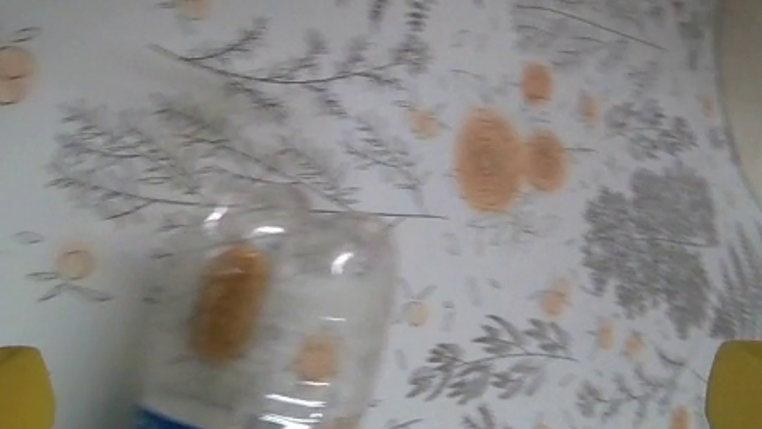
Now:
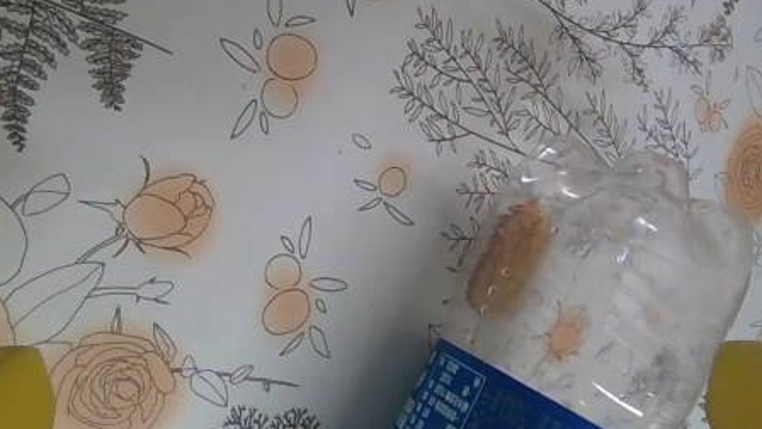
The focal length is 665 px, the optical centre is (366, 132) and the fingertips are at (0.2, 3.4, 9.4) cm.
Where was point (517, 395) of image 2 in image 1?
out of view
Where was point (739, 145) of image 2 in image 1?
[464, 141]
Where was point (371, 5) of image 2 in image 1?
[8, 113]
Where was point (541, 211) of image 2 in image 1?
[256, 251]
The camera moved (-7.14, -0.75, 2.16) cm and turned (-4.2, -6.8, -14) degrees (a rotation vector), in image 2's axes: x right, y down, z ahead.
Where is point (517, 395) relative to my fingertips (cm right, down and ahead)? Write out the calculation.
In image 1: out of view, so can't triangulate
Depth ≈ 14.0 cm
Right of the camera = (x − centre x) × depth / focal length = (517 − 366) × 14.0 / 665 = 3.2 cm
Down from the camera = (y − centre y) × depth / focal length = (395 − 132) × 14.0 / 665 = 5.5 cm
Offset = (right, down, depth) − fingertips = (3.2, 5.5, 14.0) − (0.2, 3.4, 9.4) = (3.0, 2.1, 4.6) cm
Between the fingers? no
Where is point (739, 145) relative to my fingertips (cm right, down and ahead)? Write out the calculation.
In image 1: (464, 141)
Lens distortion: small
Without the rotation = (464, 141) rotated by (4.2, 6.8, 14) degrees = (546, 126)
Shift in x = 546 − 739 = -193 px
Pixels from centre = 546 − 366 = 180 px
Depth = (focal length × move right − pixels from centre × move ahead) / shift = (665 × (-7.14) − 180 × 2.16) / (-193) = (-4748.1 − 388.8) / (-193) = -5136.9 / (-193) = 26.6 cm
Right of the camera ≈ 15.1 cm
Down from the camera ≈ 0.5 cm
Offset = (right, down, depth) − fingertips = (15.1, 0.5, 26.6) − (0.2, 3.4, 9.4) = (14.9, -2.9, 17.2) cm
Between the fingers? no
